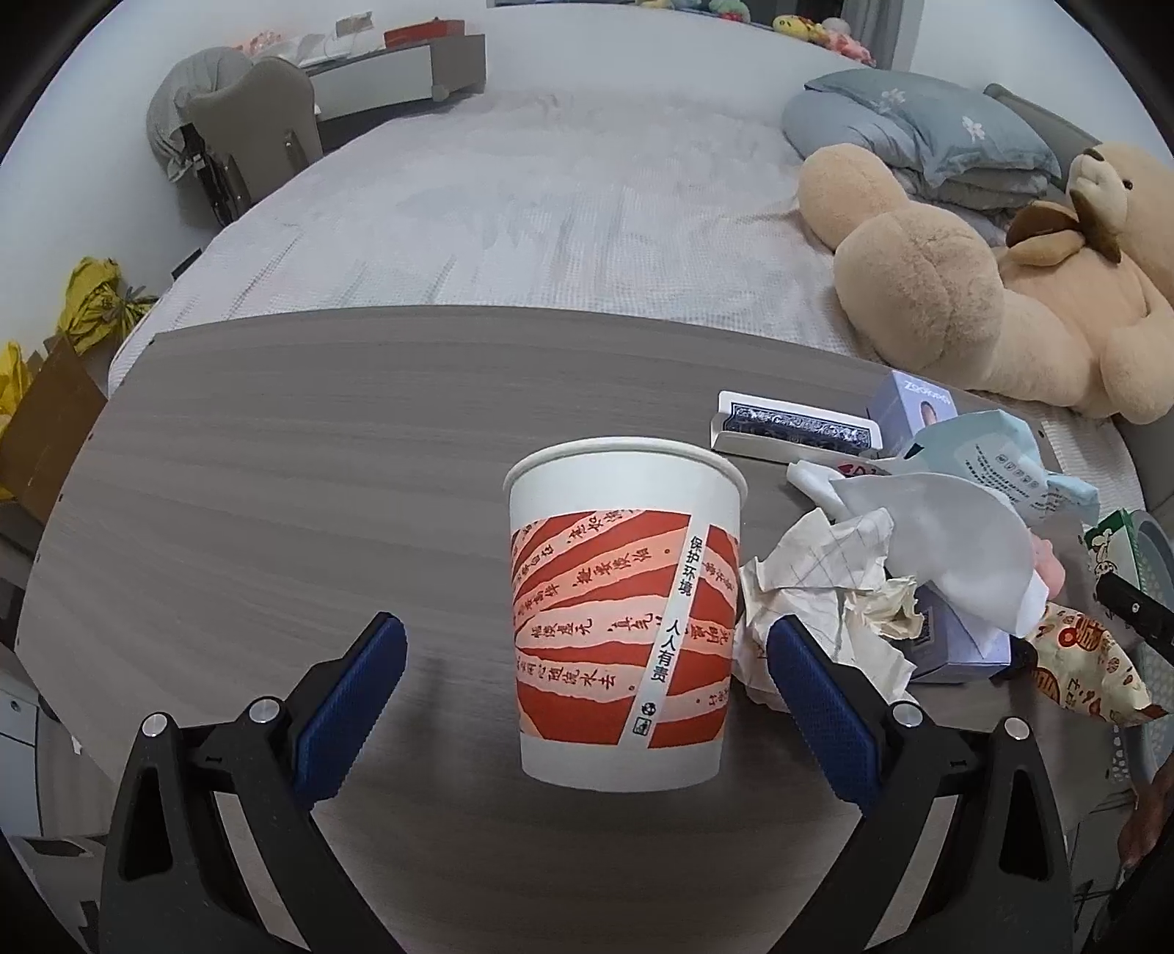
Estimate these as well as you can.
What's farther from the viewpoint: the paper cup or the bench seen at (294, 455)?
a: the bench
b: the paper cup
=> a
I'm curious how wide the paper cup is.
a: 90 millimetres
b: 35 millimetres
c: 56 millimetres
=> c
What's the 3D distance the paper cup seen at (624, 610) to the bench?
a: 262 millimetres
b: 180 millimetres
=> b
